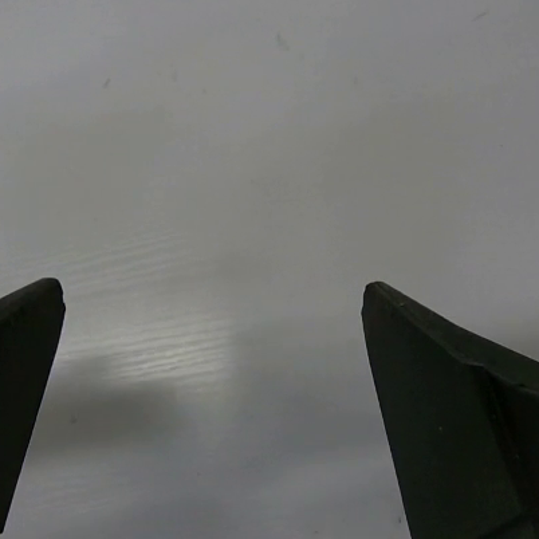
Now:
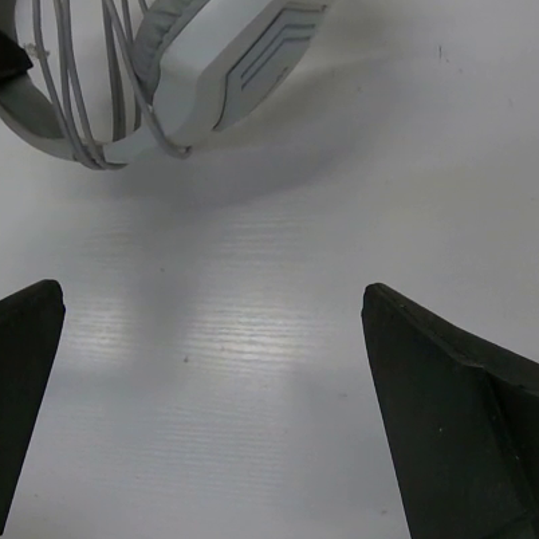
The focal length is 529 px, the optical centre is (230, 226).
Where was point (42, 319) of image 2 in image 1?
on the gripper
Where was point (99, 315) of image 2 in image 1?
out of view
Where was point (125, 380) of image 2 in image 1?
hidden
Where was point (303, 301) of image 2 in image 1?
[189, 324]
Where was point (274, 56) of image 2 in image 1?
moved
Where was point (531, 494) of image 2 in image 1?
on the gripper
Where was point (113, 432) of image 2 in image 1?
hidden
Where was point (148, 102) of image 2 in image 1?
moved
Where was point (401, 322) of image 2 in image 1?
on the gripper
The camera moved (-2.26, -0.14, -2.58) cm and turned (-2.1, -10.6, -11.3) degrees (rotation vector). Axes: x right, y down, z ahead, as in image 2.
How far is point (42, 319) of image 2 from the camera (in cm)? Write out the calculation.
Same point in image 1: it moves with the camera, so can't triangulate
Depth by eye ≈ 13.3 cm
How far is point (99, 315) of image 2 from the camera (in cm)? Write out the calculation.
Same point in image 1: out of view, so can't triangulate
Depth by eye ≈ 36.0 cm
